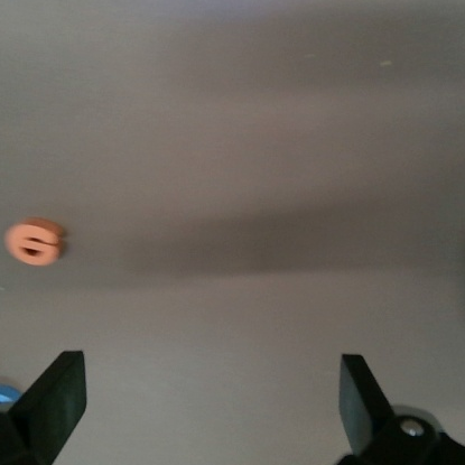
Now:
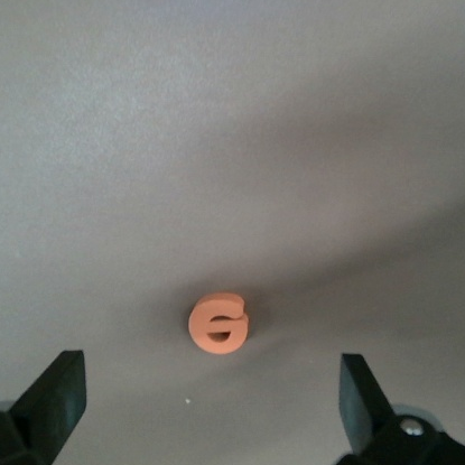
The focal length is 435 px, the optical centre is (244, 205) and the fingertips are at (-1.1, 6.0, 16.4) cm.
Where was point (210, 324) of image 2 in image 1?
[24, 241]
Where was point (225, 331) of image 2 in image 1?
[37, 249]
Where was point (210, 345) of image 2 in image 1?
[21, 257]
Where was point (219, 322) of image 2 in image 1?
[32, 241]
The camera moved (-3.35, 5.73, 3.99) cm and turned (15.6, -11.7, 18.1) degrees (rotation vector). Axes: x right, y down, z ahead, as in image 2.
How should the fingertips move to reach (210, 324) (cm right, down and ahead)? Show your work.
Match in image 1: (24, 241)
Lens distortion: small
Corrected for the turn = (24, 241) rotated by (-15.6, 11.7, -18.1) degrees = (153, 412)
Disparity in y = 412 − 324 = 88 px
Pixels from centre = 412 − 205 = 207 px
Depth = (focal length × move down − pixels from centre × move ahead) / disparity = (435 × 5.73 − 207 × 3.99) / 88 = (2492.55 − 825.93) / 88 = 1666.62 / 88 = 18.9 cm
Right of the camera = (x − centre x) × depth / focal length = (210 − 244) × 18.9 / 435 = -1.5 cm
Down from the camera = (y − centre y) × depth / focal length = (324 − 205) × 18.9 / 435 = 5.2 cm
From the fingertips = (right, down, depth) − fingertips = (-1.5, 5.2, 18.9) − (-1.1, 6.0, 16.4) = (-0.4, -0.8, 2.5) cm
Would the fingertips close on that exact spot? no
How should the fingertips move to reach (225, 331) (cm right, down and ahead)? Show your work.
Match in image 1: (37, 249)
Lens distortion: small
Corrected for the turn = (37, 249) rotated by (-15.6, 11.7, -18.1) degrees = (167, 417)
Disparity in y = 417 − 331 = 86 px
Pixels from centre = 417 − 205 = 212 px
Depth = (focal length × move down − pixels from centre × move ahead) / disparity = (435 × 5.73 − 212 × 3.99) / 86 = (2492.55 − 845.88) / 86 = 1646.67 / 86 = 19.1 cm
Right of the camera = (x − centre x) × depth / focal length = (225 − 244) × 19.1 / 435 = -0.8 cm
Down from the camera = (y − centre y) × depth / focal length = (331 − 205) × 19.1 / 435 = 5.5 cm
From the fingertips = (right, down, depth) − fingertips = (-0.8, 5.5, 19.1) − (-1.1, 6.0, 16.4) = (0.3, -0.5, 2.7) cm
Would the fingertips close on that exact spot? no
